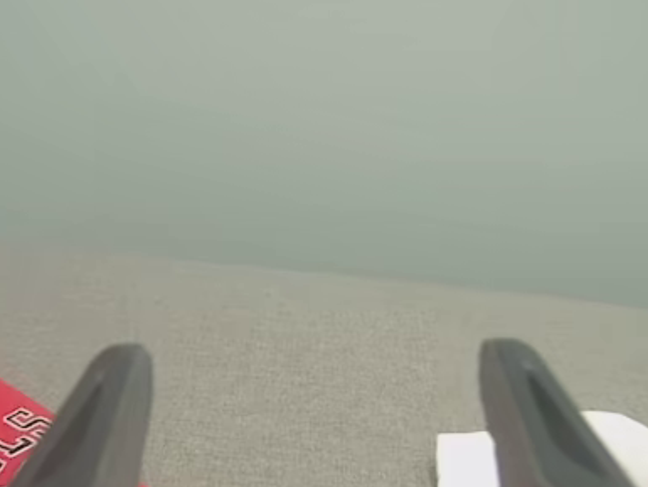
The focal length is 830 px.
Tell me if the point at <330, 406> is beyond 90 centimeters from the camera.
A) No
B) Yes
A
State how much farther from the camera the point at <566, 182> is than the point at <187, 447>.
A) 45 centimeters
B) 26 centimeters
A
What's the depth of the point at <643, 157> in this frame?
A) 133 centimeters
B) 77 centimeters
B
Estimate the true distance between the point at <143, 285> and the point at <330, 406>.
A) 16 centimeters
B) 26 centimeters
A
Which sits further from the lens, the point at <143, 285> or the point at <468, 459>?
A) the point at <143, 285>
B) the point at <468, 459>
A
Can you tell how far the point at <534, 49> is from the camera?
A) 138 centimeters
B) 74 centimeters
B
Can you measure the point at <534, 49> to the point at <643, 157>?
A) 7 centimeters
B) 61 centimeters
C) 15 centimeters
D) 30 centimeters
C
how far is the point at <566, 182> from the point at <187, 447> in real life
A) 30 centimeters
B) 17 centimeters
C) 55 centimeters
C
